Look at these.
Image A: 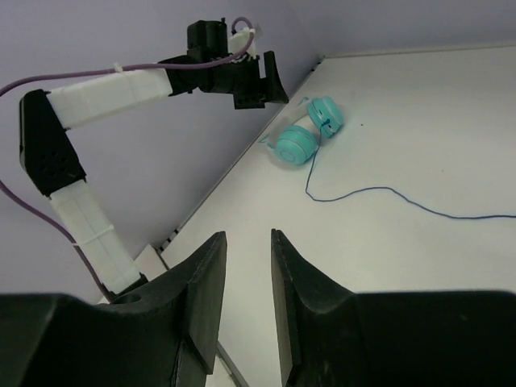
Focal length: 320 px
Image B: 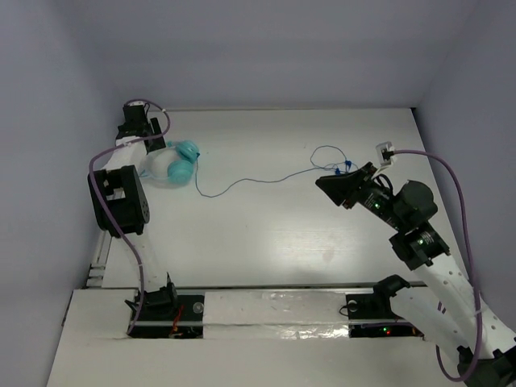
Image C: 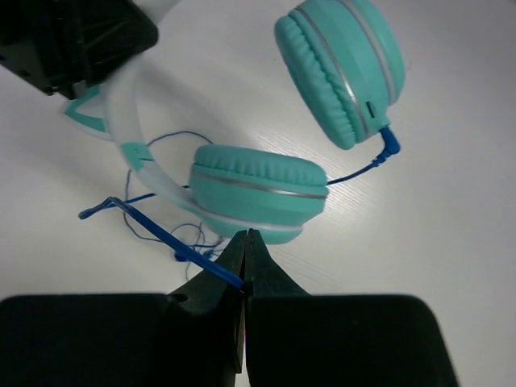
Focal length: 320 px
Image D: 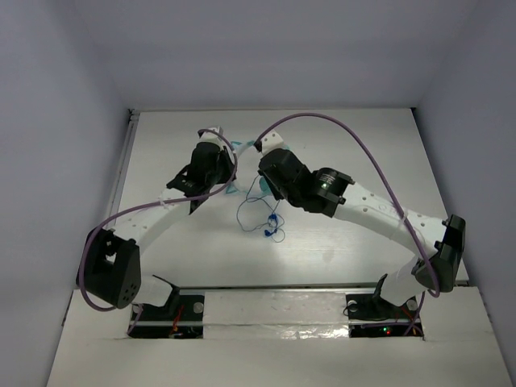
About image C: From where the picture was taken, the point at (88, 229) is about 14 inches away.
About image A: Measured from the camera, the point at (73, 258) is 30 inches away.
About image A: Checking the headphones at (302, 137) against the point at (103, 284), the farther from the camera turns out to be the headphones at (302, 137).
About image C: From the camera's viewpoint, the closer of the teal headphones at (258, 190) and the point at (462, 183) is the teal headphones at (258, 190).
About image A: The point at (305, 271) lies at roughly 4 inches from the camera.
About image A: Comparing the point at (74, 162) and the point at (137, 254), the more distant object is the point at (137, 254).
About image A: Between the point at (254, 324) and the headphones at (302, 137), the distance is 14 inches.
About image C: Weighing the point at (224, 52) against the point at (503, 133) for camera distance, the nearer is the point at (224, 52).
